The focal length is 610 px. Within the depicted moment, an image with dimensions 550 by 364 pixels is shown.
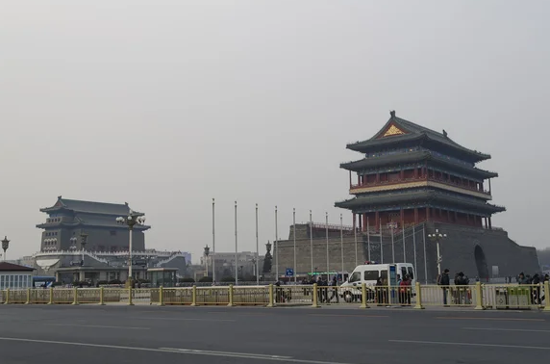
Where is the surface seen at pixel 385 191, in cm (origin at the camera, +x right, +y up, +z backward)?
(1333, -111, -7371)

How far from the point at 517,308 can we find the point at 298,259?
47961mm

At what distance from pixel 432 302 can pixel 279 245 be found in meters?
46.7

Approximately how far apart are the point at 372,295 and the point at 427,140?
4947cm

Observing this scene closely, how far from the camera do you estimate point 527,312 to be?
19859mm

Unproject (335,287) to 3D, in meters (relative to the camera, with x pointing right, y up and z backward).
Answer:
(2.53, -4.44, -25.67)

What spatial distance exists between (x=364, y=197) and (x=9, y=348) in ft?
215

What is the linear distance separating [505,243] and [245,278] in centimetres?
3640

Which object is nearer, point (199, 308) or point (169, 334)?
point (169, 334)

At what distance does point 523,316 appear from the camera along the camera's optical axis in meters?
17.9

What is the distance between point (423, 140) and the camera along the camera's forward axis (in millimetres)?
72245

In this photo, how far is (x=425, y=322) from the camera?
16.0 metres

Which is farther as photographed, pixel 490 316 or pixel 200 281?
pixel 200 281

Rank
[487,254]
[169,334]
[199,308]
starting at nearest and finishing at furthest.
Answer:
[169,334] → [199,308] → [487,254]

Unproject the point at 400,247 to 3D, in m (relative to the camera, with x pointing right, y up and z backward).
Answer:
(13.53, -7.10, -65.66)

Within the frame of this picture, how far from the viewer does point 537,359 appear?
8.73 m

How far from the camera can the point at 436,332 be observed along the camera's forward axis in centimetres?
1291

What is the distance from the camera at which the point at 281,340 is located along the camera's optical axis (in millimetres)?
11843

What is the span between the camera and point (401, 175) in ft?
242

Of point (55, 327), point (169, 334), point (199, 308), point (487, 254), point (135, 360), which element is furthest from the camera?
point (487, 254)

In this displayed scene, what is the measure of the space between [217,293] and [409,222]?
154 feet

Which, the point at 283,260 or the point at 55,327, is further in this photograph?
the point at 283,260

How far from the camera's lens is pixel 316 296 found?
981 inches
